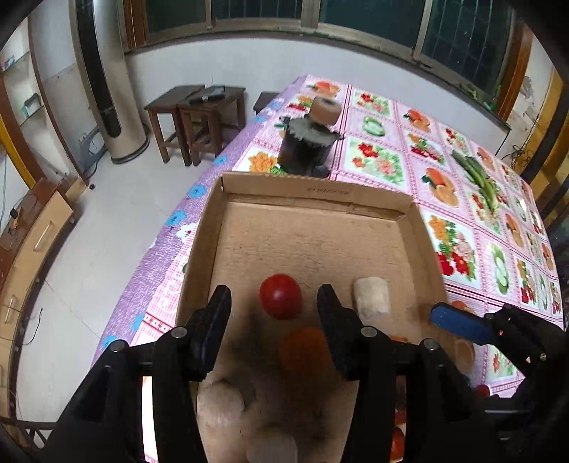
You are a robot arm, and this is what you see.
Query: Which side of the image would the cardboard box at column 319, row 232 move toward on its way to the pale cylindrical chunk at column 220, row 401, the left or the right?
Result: left
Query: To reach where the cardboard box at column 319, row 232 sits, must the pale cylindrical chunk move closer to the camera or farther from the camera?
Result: farther
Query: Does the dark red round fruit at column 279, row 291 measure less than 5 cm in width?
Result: yes
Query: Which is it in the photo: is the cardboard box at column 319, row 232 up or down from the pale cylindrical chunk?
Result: up
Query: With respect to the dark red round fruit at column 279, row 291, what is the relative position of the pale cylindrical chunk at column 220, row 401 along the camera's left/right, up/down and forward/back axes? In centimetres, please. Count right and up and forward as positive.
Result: -4.2, -7.8, -2.7
